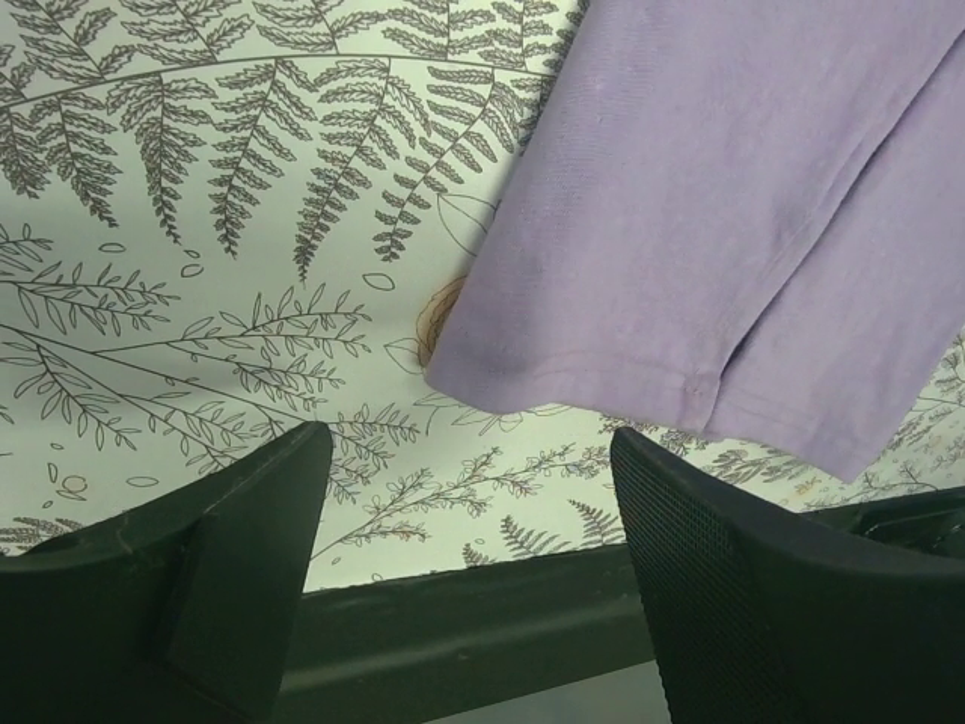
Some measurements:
| the cloth at (709, 131) forward distance from tips along the gripper's pointing direction | 7.6 centimeters |
| the cloth at (709, 131) left or right of hand | right |
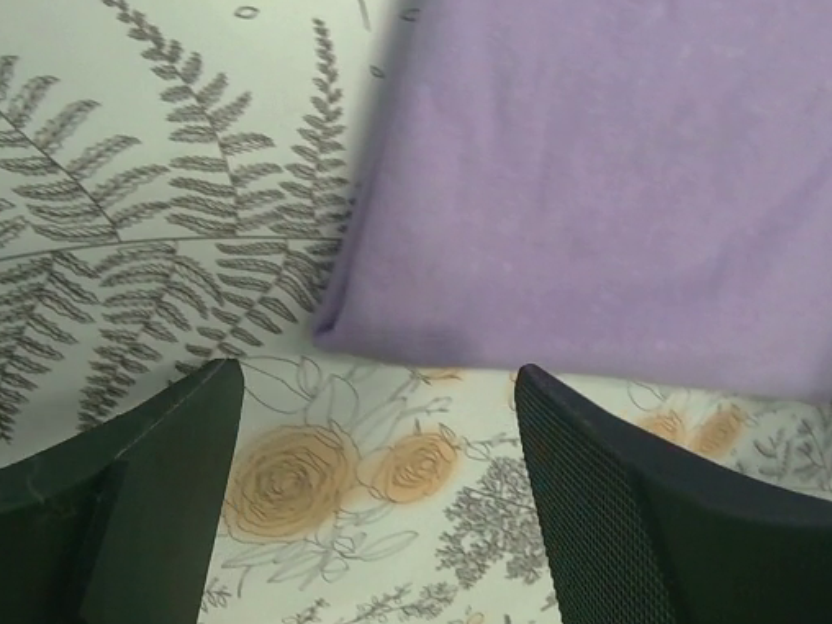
| the cloth at (641, 176) forward distance from tips along the gripper's pointing direction | 6.8 centimeters |
| the cloth at (641, 176) left or right of hand | right |
